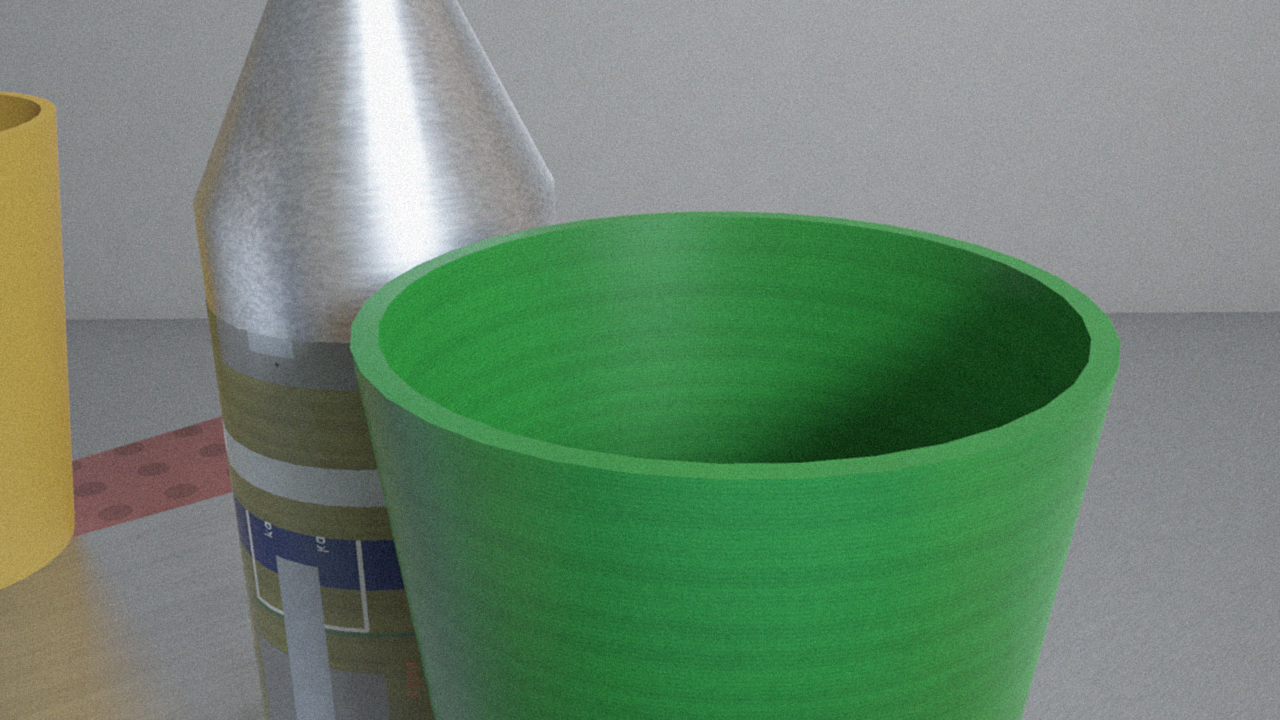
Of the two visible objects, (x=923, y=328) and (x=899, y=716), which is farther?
(x=923, y=328)

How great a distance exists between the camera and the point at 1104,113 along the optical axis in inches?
93.92

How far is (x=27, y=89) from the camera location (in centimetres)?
237.6

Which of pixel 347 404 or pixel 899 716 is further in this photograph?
pixel 347 404

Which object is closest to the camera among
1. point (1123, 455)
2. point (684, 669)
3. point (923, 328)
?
point (684, 669)

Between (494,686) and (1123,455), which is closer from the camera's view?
(494,686)

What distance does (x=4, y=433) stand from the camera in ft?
0.959

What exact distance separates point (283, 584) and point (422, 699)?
0.029m

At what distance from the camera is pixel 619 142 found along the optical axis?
240.9 cm

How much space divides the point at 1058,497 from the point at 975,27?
235.2 centimetres

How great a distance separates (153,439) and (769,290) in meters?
0.253

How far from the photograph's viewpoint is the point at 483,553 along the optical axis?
0.411ft

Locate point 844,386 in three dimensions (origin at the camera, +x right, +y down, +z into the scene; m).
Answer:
(0.030, 0.004, 0.189)

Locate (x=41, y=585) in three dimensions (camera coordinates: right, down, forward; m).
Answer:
(-0.141, 0.053, 0.306)

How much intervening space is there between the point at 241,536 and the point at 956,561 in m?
0.136

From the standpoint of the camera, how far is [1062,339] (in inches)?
6.01

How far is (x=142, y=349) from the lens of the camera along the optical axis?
2389 millimetres

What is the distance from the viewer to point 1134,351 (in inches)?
92.10

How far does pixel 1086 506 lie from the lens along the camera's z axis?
5.906ft

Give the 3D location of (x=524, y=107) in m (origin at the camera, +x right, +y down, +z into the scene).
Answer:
(-0.212, -0.464, 2.385)

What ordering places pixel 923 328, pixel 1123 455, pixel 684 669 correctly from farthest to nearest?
pixel 1123 455 → pixel 923 328 → pixel 684 669

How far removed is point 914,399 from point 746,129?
2265 millimetres

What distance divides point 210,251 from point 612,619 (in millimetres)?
104
